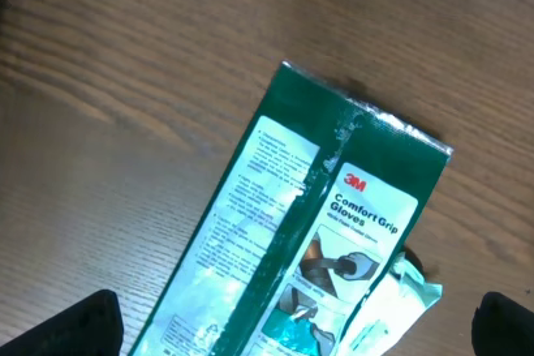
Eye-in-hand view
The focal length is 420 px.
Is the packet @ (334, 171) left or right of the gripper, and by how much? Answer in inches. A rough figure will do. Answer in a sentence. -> Measured sideways from the fingers, the position of the packet @ (334, 171) is 1 in right.
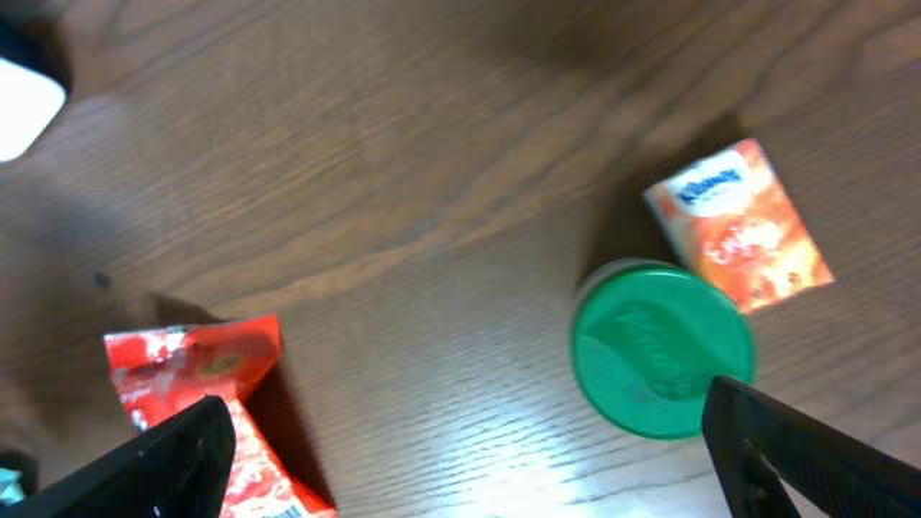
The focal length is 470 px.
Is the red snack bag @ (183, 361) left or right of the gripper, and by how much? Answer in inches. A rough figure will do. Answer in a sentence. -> Measured sideways from the fingers, the position of the red snack bag @ (183, 361) is 7 in left.
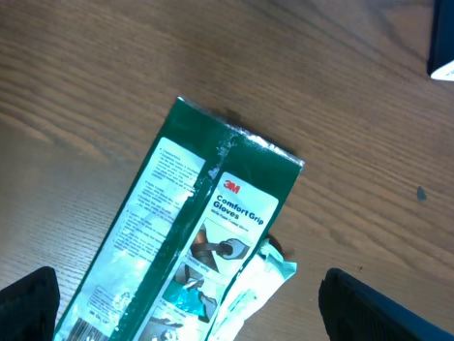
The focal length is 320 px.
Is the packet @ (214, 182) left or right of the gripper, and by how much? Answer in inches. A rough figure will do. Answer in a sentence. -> Measured sideways from the fingers, the position of the packet @ (214, 182) is 1 in right.
